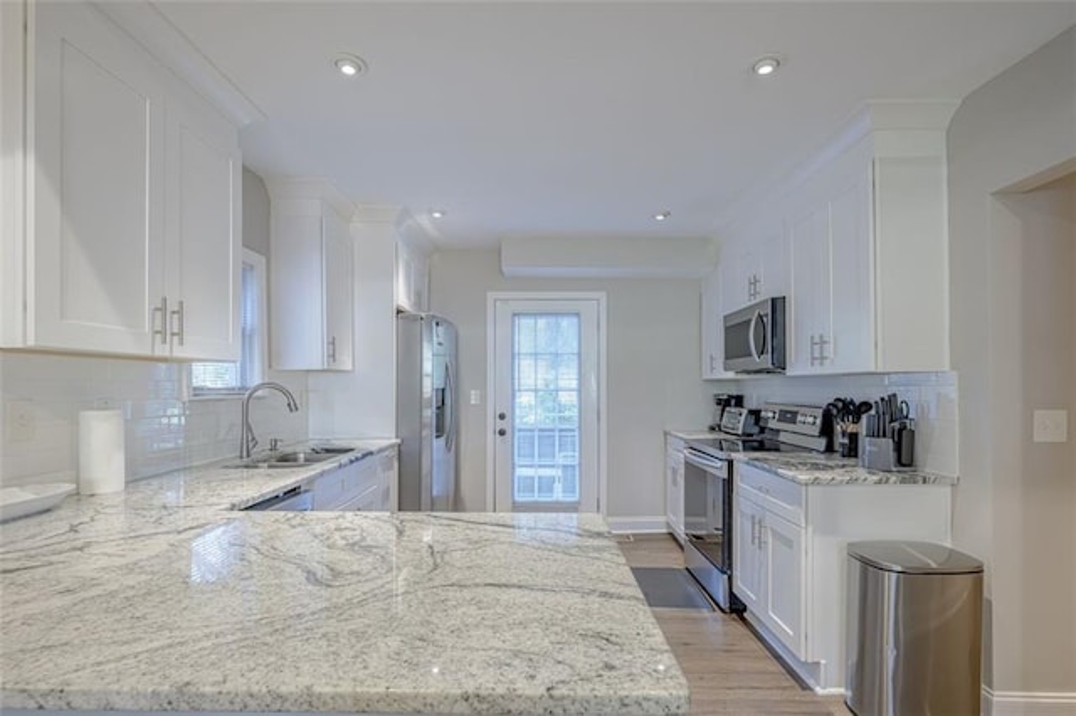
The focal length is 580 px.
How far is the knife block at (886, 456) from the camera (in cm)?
246.7
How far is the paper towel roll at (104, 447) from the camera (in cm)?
186.3
